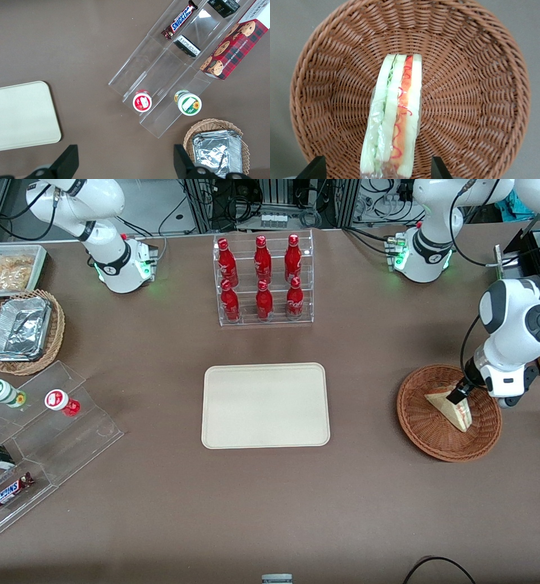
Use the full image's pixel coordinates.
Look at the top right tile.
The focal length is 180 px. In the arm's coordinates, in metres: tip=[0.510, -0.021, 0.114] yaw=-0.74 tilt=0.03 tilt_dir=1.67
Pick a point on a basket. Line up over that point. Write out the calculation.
Basket: at (466, 104)
Spot straight below the gripper: (379, 159)
Offset right in the picture ≈ 0.115 m
Offset up in the picture ≈ 0.034 m
Picture right, in the arm's axes = (cos(yaw), sin(yaw)) = (cos(-0.74), sin(-0.74)) = (0.738, -0.674)
Picture up, in the arm's axes = (-sin(yaw), cos(yaw)) = (0.674, 0.738)
Move = offset right × picture right + offset up × picture up = 0.115 × (0.738, -0.674) + 0.034 × (0.674, 0.738) = (0.108, -0.052) m
Target = tip + move = (0.510, -0.021) + (0.108, -0.052) = (0.618, -0.073) m
Distance to move = √(0.108² + (-0.052)²) = 0.120 m
Lined up to begin with (within 0.02 m)? 0.120 ≥ 0.02, so no
